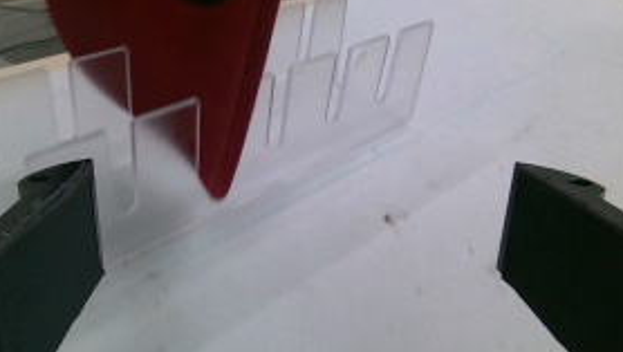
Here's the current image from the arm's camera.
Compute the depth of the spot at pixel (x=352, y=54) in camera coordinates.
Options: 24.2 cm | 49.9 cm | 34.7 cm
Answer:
24.2 cm
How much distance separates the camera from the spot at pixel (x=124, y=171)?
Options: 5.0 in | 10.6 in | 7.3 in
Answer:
7.3 in
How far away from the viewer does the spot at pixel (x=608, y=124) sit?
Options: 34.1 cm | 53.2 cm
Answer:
34.1 cm
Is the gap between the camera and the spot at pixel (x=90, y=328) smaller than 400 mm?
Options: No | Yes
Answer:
Yes
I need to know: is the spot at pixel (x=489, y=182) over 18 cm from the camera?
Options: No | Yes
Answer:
Yes
